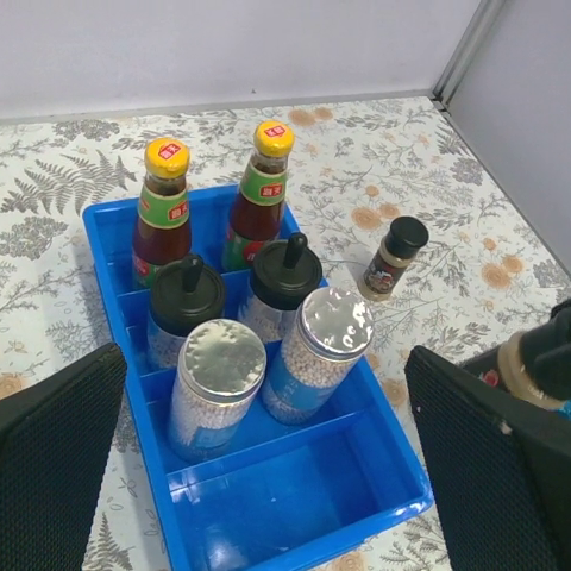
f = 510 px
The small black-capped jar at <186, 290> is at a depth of 40.4 cm.
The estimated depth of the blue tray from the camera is 45.5 cm.
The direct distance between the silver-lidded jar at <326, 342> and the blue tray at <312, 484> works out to 16.5 cm.
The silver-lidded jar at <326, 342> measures 5.4 cm across.
